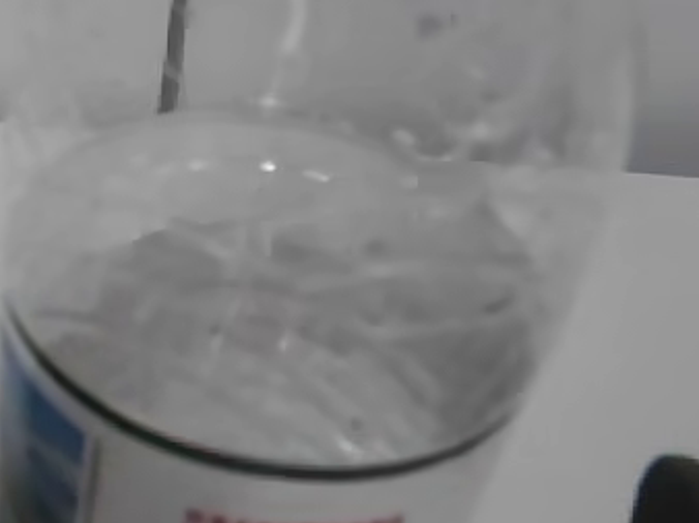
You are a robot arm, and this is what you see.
distance between the spot at pixel x=637, y=247 and the spot at pixel x=542, y=340 (centimetres) ... 7.9
the spot at pixel x=456, y=67 compared to the spot at pixel x=637, y=247, nearer ... spot at pixel x=637, y=247
the spot at pixel x=447, y=73 camera distance (centimetres) ... 41.3
estimated depth of the spot at pixel x=542, y=340 (centimetres) ... 28.7
distance from the spot at pixel x=216, y=9 to the spot at pixel x=447, y=73 (centimetres) ... 9.8
distance between the spot at pixel x=691, y=234 and the spot at pixel x=456, y=67 (centimetres) ... 11.2
depth reading for the spot at pixel x=216, y=9 (centimetres) ... 37.5
estimated depth of the spot at pixel x=418, y=34 (centimetres) ... 40.3
